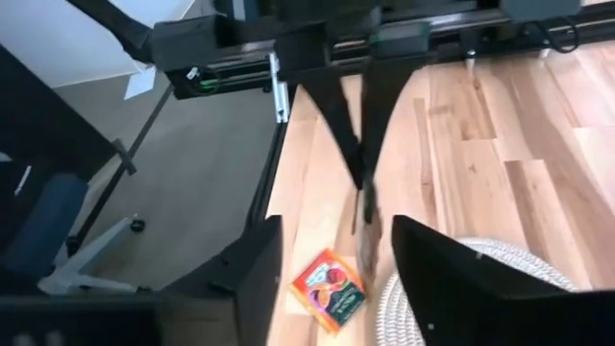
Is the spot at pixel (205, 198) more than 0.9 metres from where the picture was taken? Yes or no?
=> Yes
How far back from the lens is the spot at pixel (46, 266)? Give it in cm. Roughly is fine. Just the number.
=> 103
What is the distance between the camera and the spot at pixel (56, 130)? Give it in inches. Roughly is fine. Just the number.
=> 65
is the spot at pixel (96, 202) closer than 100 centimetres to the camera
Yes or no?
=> No
